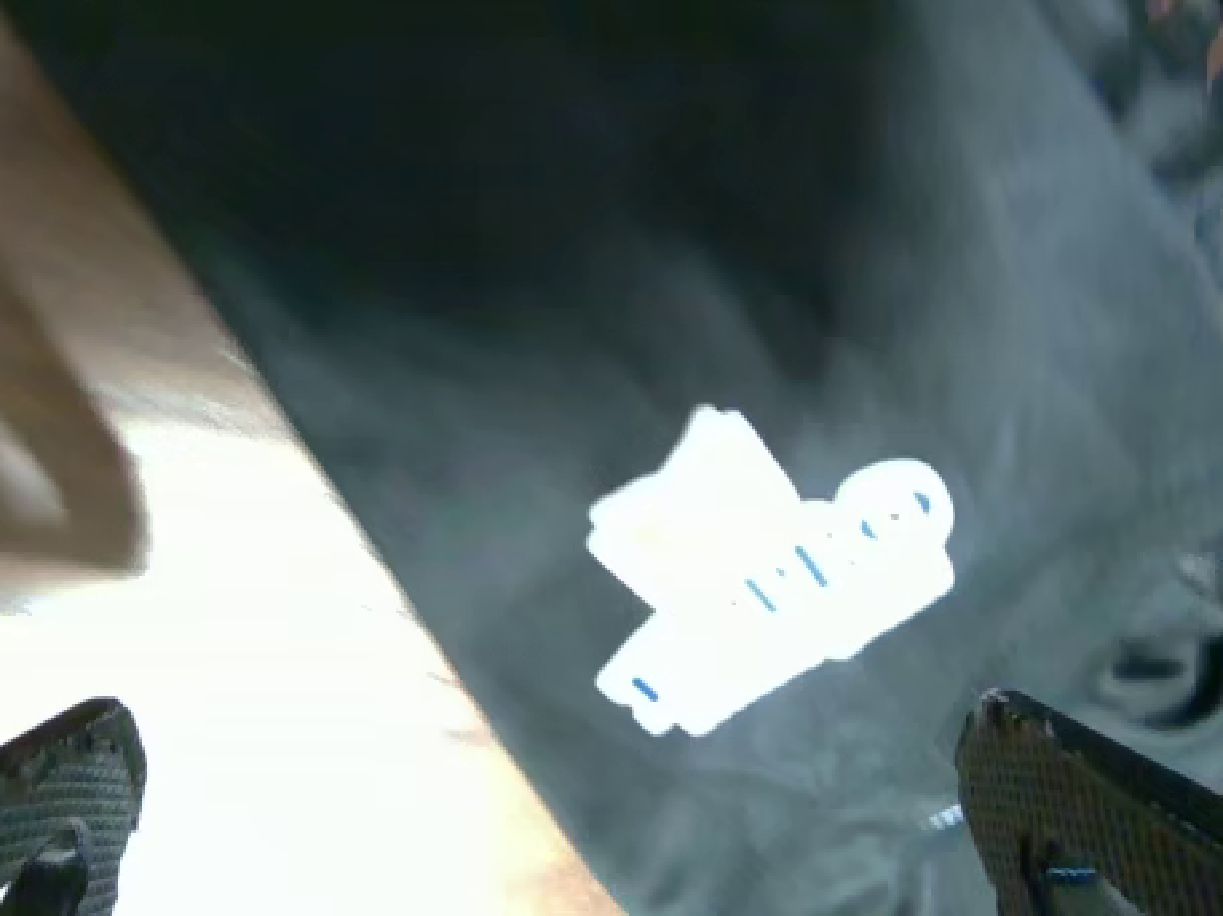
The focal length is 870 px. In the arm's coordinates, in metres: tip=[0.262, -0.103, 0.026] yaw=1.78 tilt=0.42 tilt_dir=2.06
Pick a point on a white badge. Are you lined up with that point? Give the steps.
White badge: at (777, 569)
Spot straight below the gripper: (444, 582)
Gap right in the picture ≈ 0.060 m
Gap up in the picture ≈ -0.009 m
Picture right, in the arm's axes = (cos(yaw), sin(yaw)) = (cos(1.78), sin(1.78)) = (-0.208, 0.978)
Picture up, in the arm's axes = (-sin(yaw), cos(yaw)) = (-0.978, -0.208)
Move = gap right × picture right + gap up × picture up = 0.060 × (-0.208, 0.978) + (-0.009) × (-0.978, -0.208) = (-0.004, 0.061) m
Target = tip + move = (0.262, -0.103) + (-0.004, 0.061) = (0.258, -0.042) m
Length of the move = √((-0.004)² + 0.061²) = 0.061 m
Lined up (within 0.02 m)? 0.061 ≥ 0.02, so no
